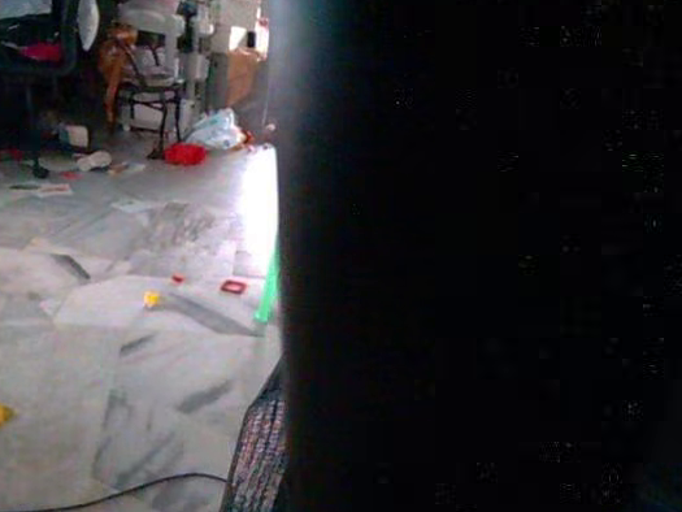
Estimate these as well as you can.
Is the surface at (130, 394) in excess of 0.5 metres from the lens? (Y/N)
Y.
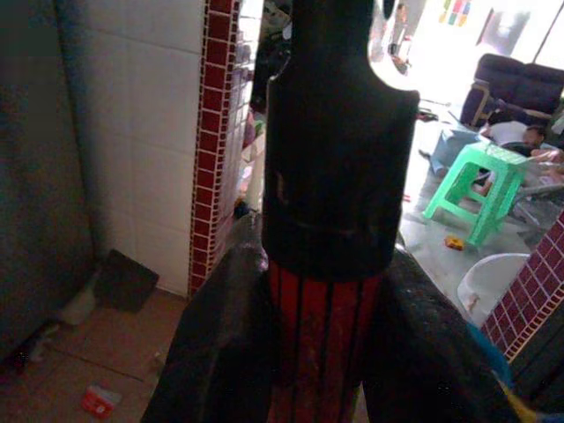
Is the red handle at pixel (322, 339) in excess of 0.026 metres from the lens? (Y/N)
Y.
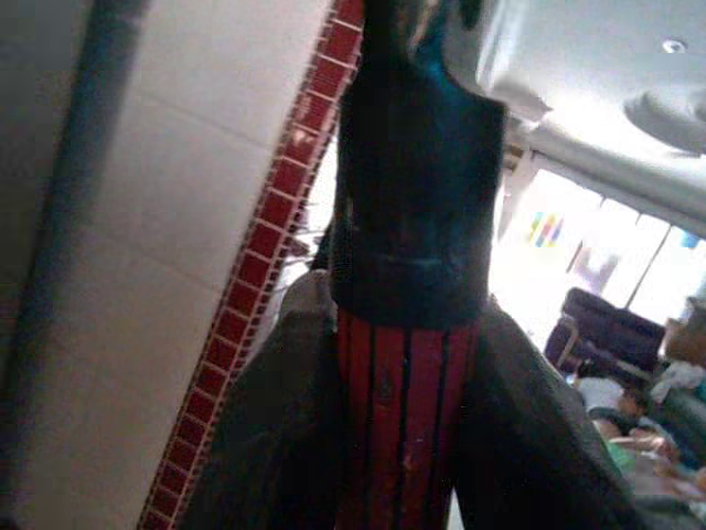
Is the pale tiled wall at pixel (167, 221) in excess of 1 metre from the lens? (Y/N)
N.
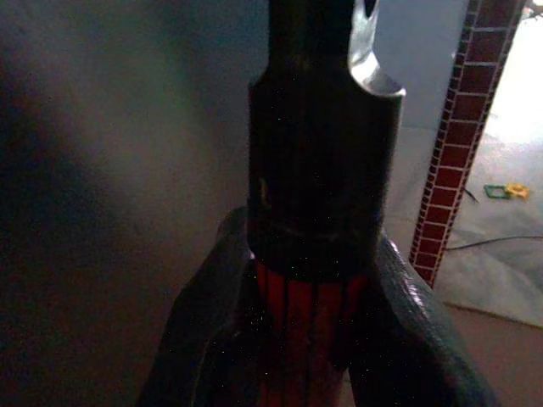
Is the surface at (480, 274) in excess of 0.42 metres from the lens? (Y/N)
Y.
